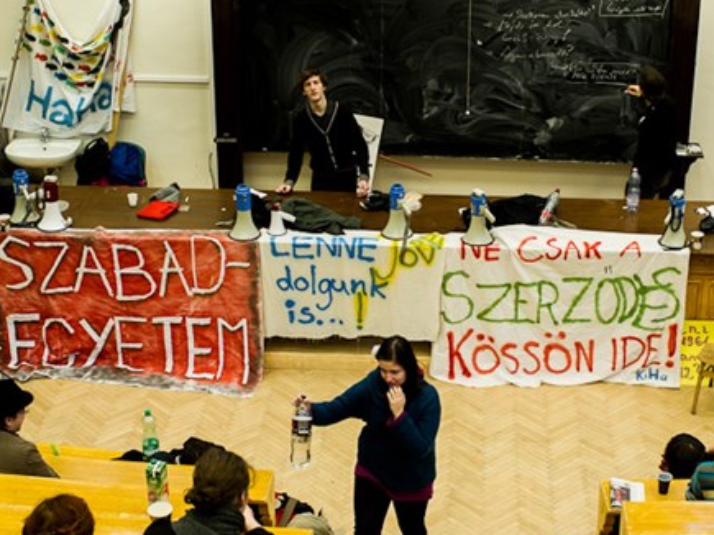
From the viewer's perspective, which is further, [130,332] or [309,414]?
[130,332]

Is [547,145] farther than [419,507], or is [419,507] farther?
[547,145]

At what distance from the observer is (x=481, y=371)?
7212 mm

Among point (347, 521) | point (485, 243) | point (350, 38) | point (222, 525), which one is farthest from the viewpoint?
point (350, 38)

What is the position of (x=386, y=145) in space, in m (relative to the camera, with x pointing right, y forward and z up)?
(0.23, 9.24, 0.95)

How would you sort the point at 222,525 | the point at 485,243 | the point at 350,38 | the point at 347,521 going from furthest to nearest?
the point at 350,38, the point at 485,243, the point at 347,521, the point at 222,525

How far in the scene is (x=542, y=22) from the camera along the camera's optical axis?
8763 millimetres

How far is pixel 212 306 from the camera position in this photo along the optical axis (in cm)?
724

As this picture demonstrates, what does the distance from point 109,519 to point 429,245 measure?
3093 mm

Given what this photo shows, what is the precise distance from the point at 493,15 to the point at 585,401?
324 centimetres

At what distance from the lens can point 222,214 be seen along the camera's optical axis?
7543 mm

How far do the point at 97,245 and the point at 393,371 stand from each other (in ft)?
10.4

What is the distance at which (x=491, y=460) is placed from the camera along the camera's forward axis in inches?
253

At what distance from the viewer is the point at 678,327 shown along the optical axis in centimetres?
702

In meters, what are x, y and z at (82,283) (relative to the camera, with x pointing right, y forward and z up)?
(-1.64, 7.30, -0.09)

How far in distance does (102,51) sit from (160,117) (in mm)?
652

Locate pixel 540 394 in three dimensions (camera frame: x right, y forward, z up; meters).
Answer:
(1.11, 7.09, -0.77)

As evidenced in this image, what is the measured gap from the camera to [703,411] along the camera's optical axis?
690cm

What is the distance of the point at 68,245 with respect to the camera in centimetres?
723

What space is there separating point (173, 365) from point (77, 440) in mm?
819

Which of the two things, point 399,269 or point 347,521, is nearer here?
point 347,521

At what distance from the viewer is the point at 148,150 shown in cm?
959

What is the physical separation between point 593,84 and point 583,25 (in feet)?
1.48
